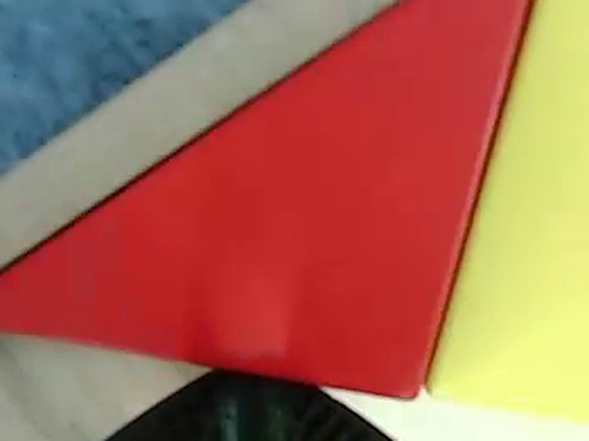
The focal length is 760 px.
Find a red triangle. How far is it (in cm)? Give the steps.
Position in the image: (288, 249)
Endpoints: (246, 107), (426, 371)
Span in the image = √((426 - 246)² + (371 - 107)²) = 320 px
True span ≈ 4.6 cm
Depth = focal length × true span / span in the image = 760 × 4.6 / 320 = 10.9 cm
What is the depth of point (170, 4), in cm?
10.3
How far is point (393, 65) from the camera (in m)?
0.096
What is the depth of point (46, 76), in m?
0.106
